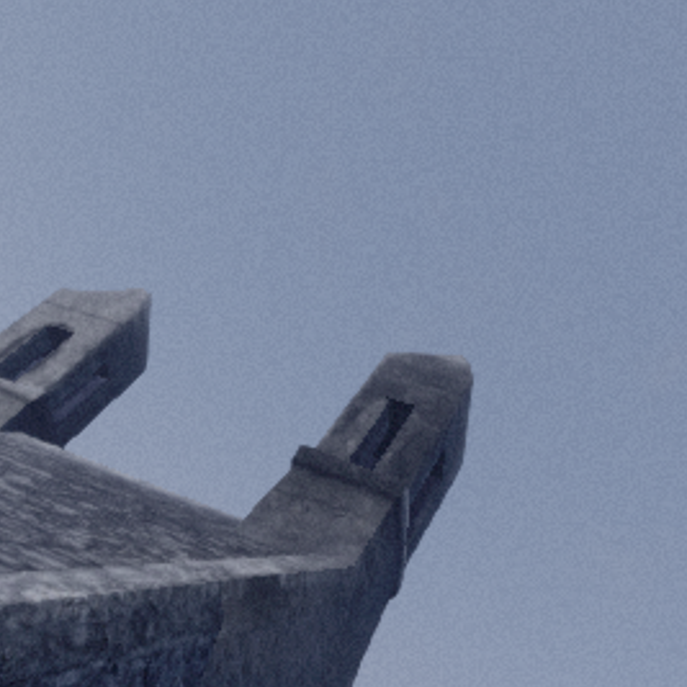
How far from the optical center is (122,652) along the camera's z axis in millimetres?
3898

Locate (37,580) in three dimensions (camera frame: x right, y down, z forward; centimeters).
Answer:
(-140, 109, 355)

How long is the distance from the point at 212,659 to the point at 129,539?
158 cm

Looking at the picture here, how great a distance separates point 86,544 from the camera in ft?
18.4

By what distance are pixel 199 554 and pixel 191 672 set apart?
73.1 inches

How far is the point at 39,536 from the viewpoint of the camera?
17.6 ft

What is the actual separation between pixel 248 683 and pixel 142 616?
2131 millimetres

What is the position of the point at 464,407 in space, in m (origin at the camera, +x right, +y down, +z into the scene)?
(1.53, 0.91, 10.87)

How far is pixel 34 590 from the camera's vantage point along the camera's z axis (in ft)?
11.1

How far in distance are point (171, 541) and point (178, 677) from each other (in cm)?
219

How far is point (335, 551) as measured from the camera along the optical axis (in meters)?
8.14

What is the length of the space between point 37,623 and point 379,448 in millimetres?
7987

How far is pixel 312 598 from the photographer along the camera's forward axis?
680 cm

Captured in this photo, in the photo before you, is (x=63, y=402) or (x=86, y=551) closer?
(x=86, y=551)

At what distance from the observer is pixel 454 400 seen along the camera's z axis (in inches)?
411

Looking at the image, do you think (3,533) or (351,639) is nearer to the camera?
(3,533)

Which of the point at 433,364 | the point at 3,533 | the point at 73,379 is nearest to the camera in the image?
the point at 3,533

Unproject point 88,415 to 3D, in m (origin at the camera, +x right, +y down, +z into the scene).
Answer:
(-4.09, 1.20, 12.73)

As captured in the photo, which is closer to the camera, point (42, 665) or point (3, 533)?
point (42, 665)

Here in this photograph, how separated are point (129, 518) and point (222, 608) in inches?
96.0

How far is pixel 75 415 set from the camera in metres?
12.4

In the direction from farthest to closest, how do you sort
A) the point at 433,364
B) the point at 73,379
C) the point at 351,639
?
the point at 73,379 > the point at 433,364 > the point at 351,639

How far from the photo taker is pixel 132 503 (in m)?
8.09
